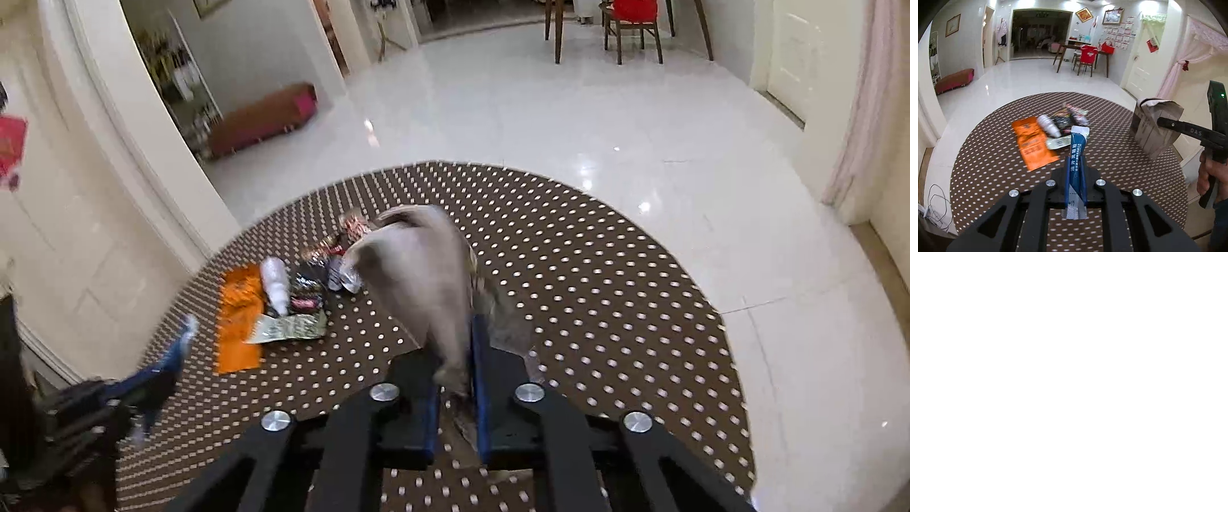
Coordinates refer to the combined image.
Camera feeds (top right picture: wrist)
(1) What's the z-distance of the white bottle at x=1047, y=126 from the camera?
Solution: Approximately 24.1 cm.
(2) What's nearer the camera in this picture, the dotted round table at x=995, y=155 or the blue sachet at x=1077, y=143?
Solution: The blue sachet.
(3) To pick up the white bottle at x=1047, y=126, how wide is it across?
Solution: Approximately 2.8 cm.
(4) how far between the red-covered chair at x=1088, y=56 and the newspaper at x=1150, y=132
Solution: Approximately 279.3 cm.
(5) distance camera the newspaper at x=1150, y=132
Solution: Approximately 23.2 cm.
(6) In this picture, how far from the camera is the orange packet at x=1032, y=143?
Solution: Approximately 21.9 cm.
